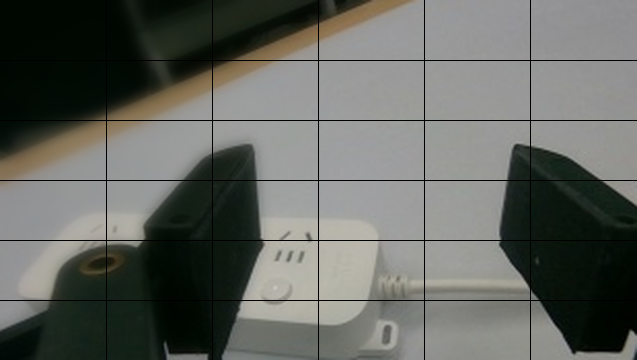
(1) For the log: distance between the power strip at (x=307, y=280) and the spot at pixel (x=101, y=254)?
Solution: The distance of the power strip at (x=307, y=280) from the spot at pixel (x=101, y=254) is about 15.3 centimeters.
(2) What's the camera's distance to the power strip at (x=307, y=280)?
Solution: The power strip at (x=307, y=280) has a depth from the camera of 22.2 centimeters.
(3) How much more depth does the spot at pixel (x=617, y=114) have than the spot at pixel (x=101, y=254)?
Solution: With the spot at pixel (x=101, y=254) set to zero depth, the spot at pixel (x=617, y=114) sits at 24.1 centimeters.
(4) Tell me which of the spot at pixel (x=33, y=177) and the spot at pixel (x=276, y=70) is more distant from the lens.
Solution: Of the two, the spot at pixel (x=33, y=177) and the spot at pixel (x=276, y=70), the farther is the spot at pixel (x=276, y=70).
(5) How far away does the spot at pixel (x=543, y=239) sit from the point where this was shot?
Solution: The camera depth at the spot at pixel (x=543, y=239) is 8.8 centimeters.
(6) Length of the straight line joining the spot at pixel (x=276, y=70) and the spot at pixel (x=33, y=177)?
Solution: Measured in 3D, the distance from the spot at pixel (x=276, y=70) to the spot at pixel (x=33, y=177) is 25.0 centimeters.
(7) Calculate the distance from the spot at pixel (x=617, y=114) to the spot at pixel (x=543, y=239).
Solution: The estimated distance from the spot at pixel (x=543, y=239) to the spot at pixel (x=617, y=114) is 29.7 centimeters.
